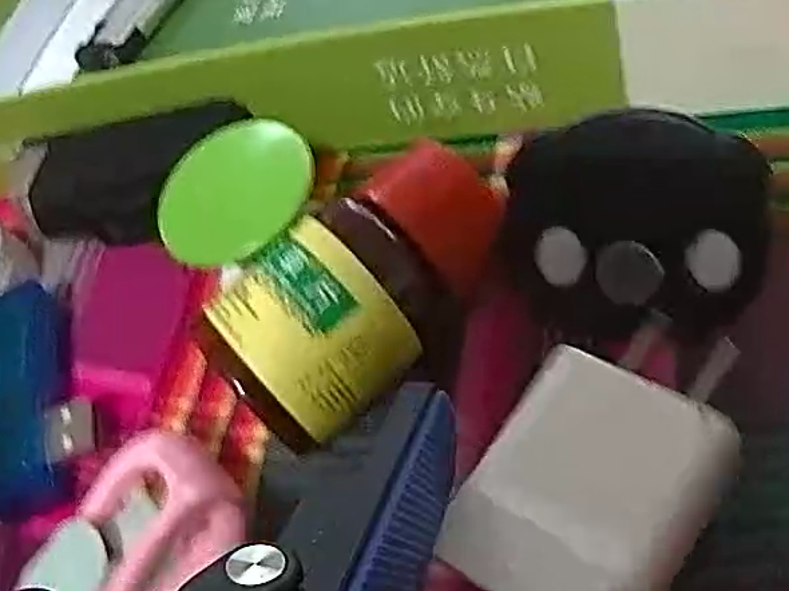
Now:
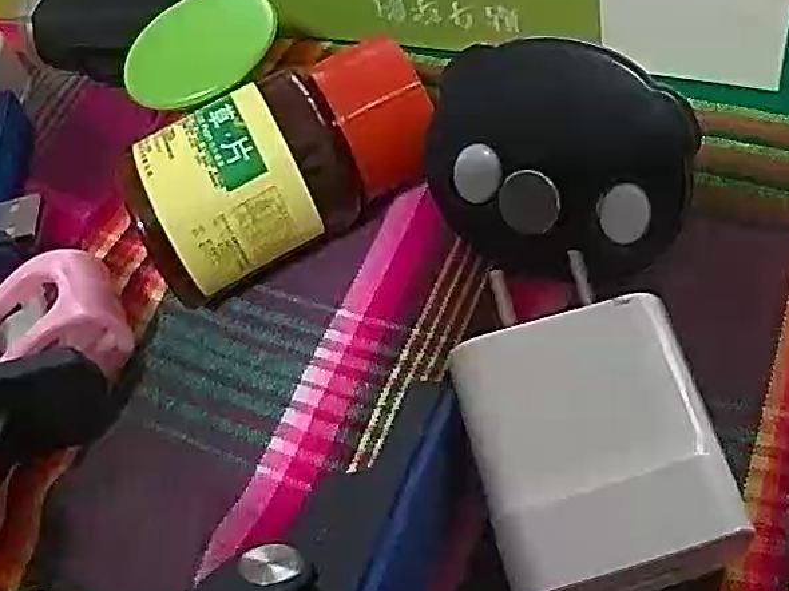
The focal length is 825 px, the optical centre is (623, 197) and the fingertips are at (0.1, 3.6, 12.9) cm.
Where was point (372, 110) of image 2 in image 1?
[442, 219]
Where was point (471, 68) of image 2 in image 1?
[536, 158]
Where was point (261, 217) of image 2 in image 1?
[364, 353]
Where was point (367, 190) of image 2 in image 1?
[453, 298]
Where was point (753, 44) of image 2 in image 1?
[776, 68]
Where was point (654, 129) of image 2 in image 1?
[729, 175]
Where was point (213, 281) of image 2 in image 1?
[326, 426]
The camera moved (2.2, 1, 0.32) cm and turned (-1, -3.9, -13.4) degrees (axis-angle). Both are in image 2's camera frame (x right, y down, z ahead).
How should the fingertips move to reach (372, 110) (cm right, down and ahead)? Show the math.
Match in image 1: (442, 219)
Lens distortion: small
With the camera's turn undone = (442, 219) rotated by (1, 3.9, 13.4) degrees = (501, 169)
Parallax in x = 501 − 372 = 129 px
Pixels from centre = 501 − 623 = -122 px
Depth = (focal length × move right − pixels from centre × move ahead) ÷ parallax = (825 × 2.2 − (-122) × 0.32) ÷ 129 = (1815 − (-39.04)) ÷ 129 = 1854.04 ÷ 129 = 14.4 cm
Right of the camera ≈ -4.6 cm
Down from the camera ≈ -1.6 cm
From the fingertips = (right, down, depth) − fingertips = (-4.6, -1.6, 14.4) − (0.1, 3.6, 12.9) = (-4.7, -5.2, 1.5) cm
Between the fingers? no
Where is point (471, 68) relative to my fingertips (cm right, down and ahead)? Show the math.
Match in image 1: (536, 158)
Lens distortion: small
With the camera's turn undone = (536, 158) rotated by (1, 3.9, 13.4) degrees = (605, 131)
Parallax in x = 605 − 471 = 134 px
Pixels from centre = 605 − 623 = -18 px
Depth = (focal length × move right − pixels from centre × move ahead) ÷ parallax = (825 × 2.2 − (-18) × 0.32) ÷ 134 = (1815 − (-5.76)) ÷ 134 = 1820.76 ÷ 134 = 13.6 cm
Right of the camera = (x − centre x) × depth ÷ focal length = (471 − 623) × 13.6 ÷ 825 = -2.5 cm
Down from the camera = (y − centre y) × depth ÷ focal length = (68 − 197) × 13.6 ÷ 825 = -2.1 cm
From the fingertips = (right, down, depth) − fingertips = (-2.5, -2.1, 13.6) − (0.1, 3.6, 12.9) = (-2.6, -5.7, 0.7) cm
Between the fingers? no
